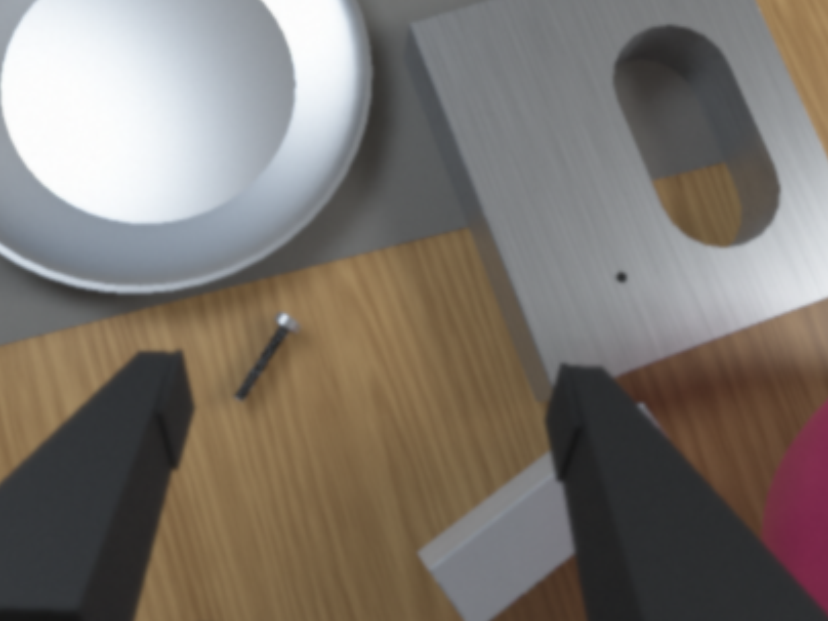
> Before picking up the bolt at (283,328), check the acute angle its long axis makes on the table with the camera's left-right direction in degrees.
59°
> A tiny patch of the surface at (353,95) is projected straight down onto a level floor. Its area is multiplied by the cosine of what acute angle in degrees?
29°
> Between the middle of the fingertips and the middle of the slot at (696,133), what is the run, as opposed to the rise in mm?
176 mm
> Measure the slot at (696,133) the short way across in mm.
51 mm
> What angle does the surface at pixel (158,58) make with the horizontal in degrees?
0°
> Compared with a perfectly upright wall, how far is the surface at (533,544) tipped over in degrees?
90°
